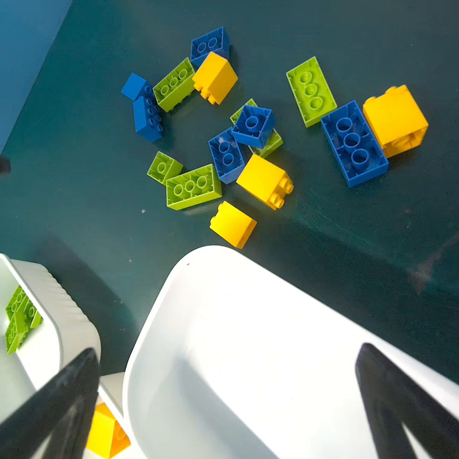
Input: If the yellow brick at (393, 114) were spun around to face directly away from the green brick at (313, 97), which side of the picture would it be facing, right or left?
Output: right
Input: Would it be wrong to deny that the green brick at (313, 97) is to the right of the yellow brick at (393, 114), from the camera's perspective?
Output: no
